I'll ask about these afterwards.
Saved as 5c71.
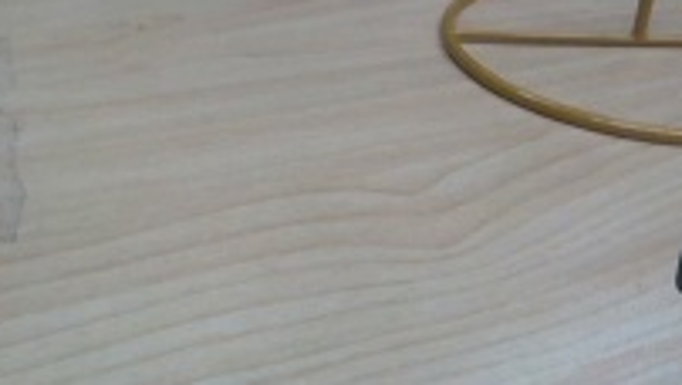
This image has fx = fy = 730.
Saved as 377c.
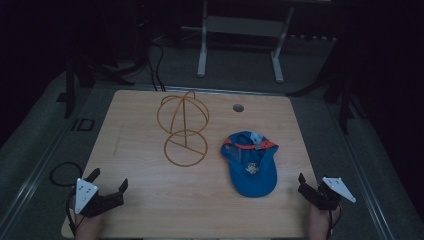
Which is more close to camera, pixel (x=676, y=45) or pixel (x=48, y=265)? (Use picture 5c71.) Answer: pixel (x=48, y=265)
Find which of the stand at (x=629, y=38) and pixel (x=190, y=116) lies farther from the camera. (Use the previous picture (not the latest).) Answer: the stand at (x=629, y=38)
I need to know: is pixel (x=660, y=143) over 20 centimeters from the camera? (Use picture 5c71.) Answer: yep
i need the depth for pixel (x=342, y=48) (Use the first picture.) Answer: ~31.0 centimeters
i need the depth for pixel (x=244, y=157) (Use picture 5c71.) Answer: ~24.1 centimeters
